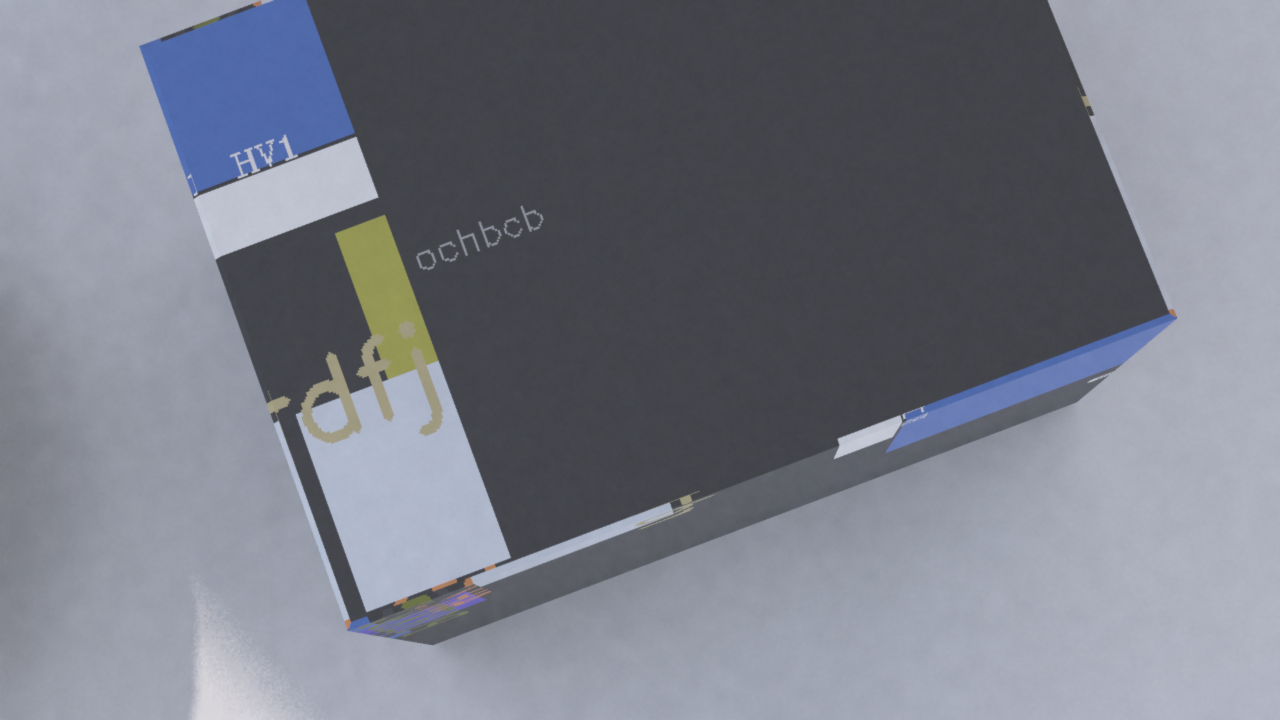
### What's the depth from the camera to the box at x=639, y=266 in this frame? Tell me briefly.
The depth is 0.318 m.

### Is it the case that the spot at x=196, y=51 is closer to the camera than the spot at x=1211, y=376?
Yes

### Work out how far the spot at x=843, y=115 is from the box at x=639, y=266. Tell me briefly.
It comes to 0.031 m.

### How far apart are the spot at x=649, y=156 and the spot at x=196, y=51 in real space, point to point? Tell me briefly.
It's about 0.058 m.

